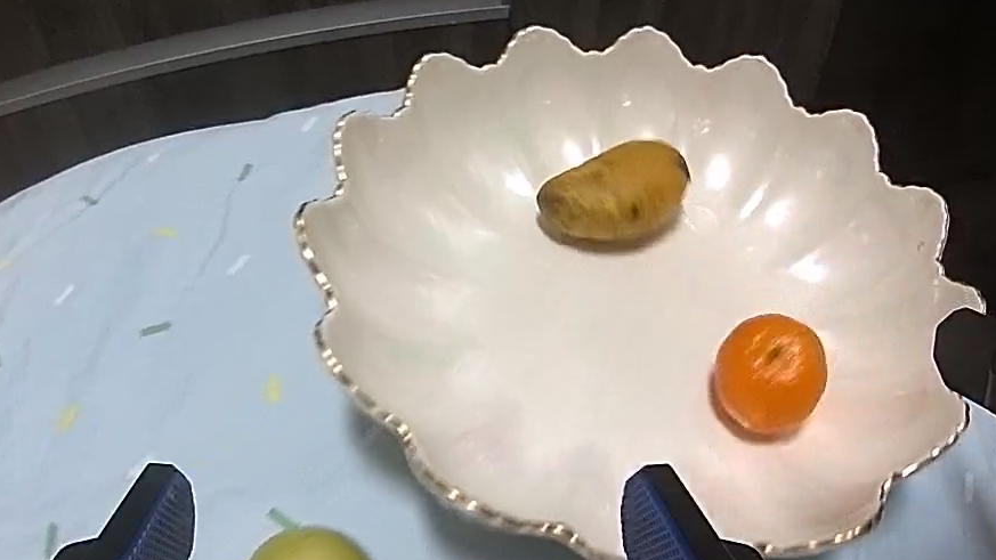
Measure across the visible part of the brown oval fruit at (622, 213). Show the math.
Real size: about 4.7 cm
Opposite edges: (594, 157), (638, 245)
Size in the image = sqrt((638 - 594)^2 + (245 - 157)^2) = 98 px
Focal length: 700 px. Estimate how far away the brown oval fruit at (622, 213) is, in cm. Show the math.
Depth = focal length * real size / size in the image = 700 * 4.7 / 98 = 33.6 cm
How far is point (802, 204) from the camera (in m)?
0.313
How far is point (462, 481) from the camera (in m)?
0.215
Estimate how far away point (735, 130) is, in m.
0.331
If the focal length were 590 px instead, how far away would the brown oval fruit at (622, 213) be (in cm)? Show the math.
Depth = focal length * real size / size in the image = 590 * 4.7 / 98 = 28.3 cm
